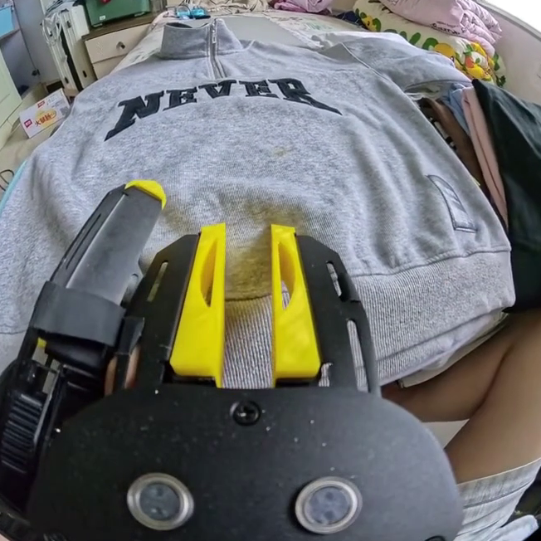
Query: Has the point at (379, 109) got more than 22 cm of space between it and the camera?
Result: Yes
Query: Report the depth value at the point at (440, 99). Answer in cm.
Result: 35.4 cm
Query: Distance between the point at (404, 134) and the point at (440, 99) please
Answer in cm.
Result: 24.9 cm
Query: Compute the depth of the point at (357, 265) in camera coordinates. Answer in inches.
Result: 6.8 in
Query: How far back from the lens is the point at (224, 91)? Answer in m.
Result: 0.307 m
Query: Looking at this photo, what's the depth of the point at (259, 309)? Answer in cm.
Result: 16.3 cm
